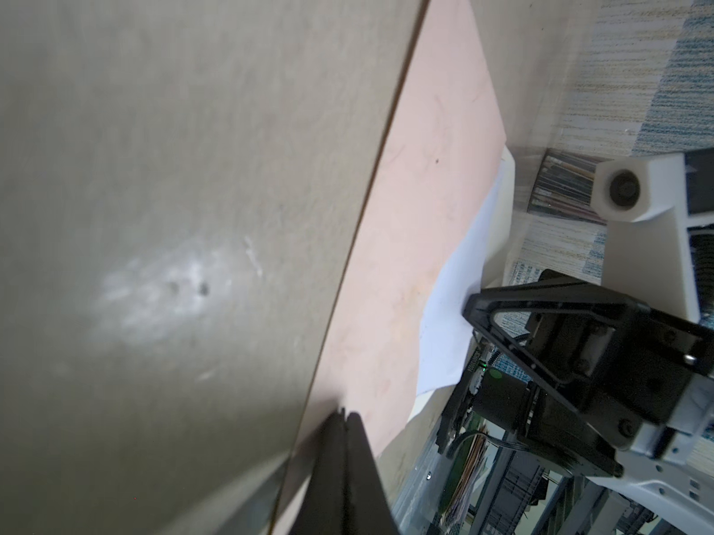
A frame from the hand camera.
depth of point (379, 231): 8 cm
depth difference (point (570, 228) farther than point (384, 183)): 49 cm
point (570, 228)–point (400, 214) distance: 61 cm
camera distance point (595, 203) minus point (400, 214): 10 cm
point (458, 45) or point (533, 250) farther away: point (533, 250)
direct distance point (384, 183)–point (595, 203): 18 cm
